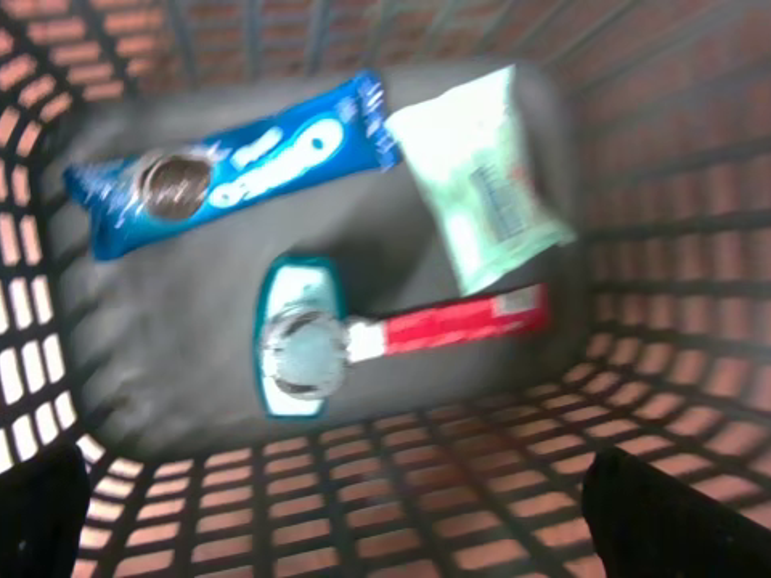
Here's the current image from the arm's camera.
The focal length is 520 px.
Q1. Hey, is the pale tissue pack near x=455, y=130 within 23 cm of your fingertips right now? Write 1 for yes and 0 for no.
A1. 0

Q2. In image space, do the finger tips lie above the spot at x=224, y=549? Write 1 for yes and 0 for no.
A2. 1

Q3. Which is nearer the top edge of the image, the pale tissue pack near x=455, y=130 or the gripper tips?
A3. the pale tissue pack near x=455, y=130

